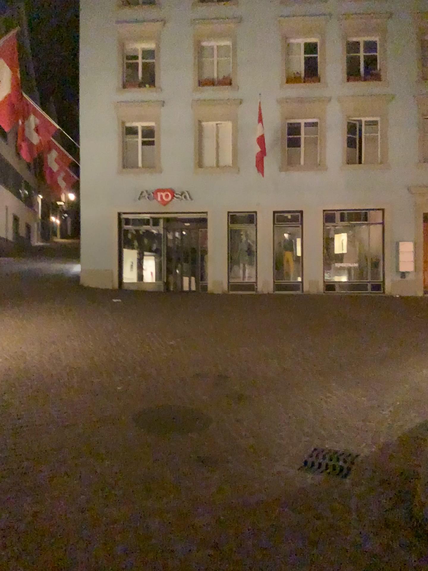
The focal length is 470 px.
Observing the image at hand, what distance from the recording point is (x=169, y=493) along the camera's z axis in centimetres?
298

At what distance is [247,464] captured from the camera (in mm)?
3441

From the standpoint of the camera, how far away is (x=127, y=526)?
8.57 feet

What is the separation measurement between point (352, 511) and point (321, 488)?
30cm

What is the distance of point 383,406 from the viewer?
15.1ft

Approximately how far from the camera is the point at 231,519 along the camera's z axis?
2707 mm

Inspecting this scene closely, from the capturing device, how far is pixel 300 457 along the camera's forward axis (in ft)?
11.8

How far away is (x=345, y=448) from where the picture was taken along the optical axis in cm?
378

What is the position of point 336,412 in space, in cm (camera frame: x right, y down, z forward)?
(118, 127, 451)

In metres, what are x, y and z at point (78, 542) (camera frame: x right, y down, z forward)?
(-0.70, 1.37, 2.47)

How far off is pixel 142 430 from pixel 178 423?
337 millimetres

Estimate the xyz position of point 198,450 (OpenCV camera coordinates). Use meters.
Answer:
(-0.11, 1.31, 3.63)

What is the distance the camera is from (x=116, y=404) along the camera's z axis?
15.1 feet

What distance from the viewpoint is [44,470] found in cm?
320
